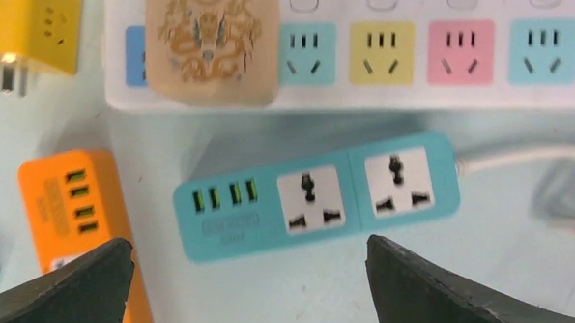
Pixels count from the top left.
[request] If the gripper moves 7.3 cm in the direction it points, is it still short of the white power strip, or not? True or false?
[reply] True
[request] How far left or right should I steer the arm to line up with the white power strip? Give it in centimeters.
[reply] 16.0 to the right
